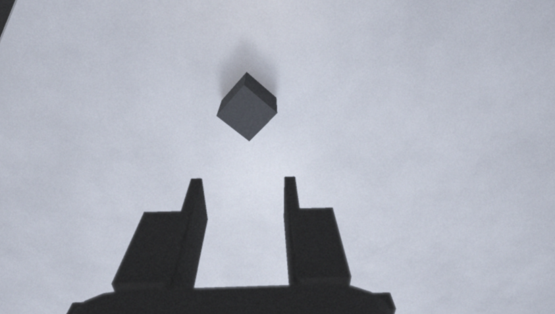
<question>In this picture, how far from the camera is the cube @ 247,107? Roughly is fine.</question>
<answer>The cube @ 247,107 sits about 23 cm away.</answer>
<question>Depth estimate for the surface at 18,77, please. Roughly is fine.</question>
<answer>24 cm, roughly.</answer>
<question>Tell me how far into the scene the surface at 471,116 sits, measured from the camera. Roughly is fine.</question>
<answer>Its depth is about 27 cm.</answer>
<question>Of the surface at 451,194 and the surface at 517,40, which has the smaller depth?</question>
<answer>Closer: the surface at 517,40</answer>
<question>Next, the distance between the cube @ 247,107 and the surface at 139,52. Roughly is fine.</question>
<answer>Roughly 9 cm.</answer>
